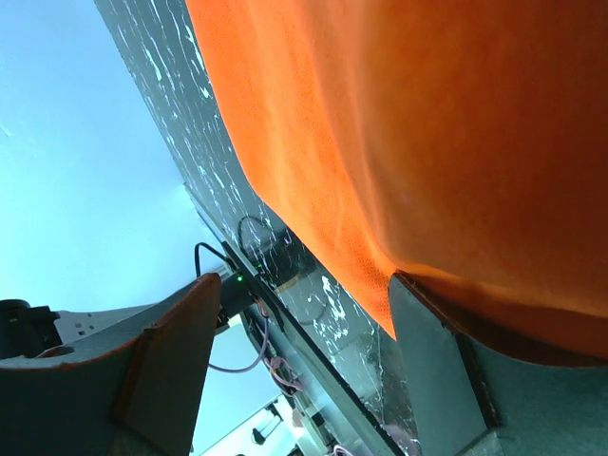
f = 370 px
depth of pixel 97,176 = 69.9 cm.
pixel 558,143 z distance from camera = 7.0 cm.
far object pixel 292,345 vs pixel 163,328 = Pixel 292,345.
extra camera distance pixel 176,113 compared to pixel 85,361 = 37.5 cm.
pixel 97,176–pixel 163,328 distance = 71.9 cm.
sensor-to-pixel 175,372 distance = 10.0 cm.
